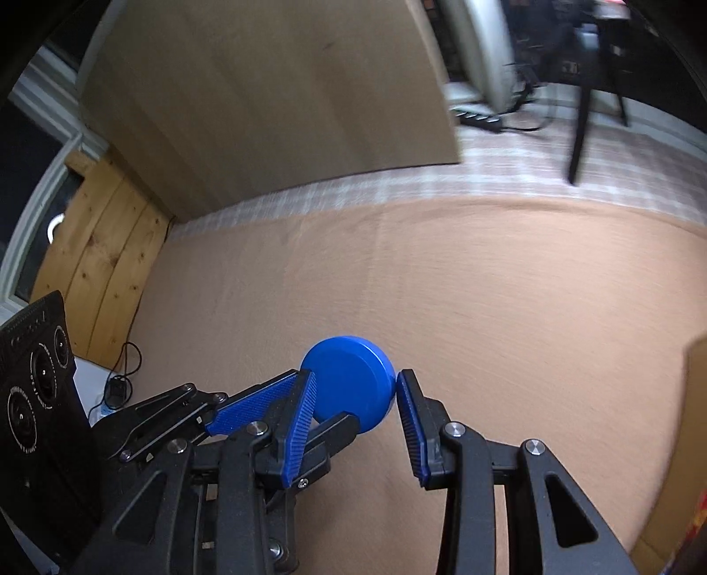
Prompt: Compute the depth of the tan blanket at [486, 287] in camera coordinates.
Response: About 184 mm.

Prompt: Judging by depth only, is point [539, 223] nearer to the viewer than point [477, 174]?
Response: Yes.

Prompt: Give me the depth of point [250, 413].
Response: About 129 mm.

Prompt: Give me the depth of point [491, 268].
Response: About 187 mm.

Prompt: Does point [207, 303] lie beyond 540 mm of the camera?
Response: No.

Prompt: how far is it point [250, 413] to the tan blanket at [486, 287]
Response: About 175 mm.

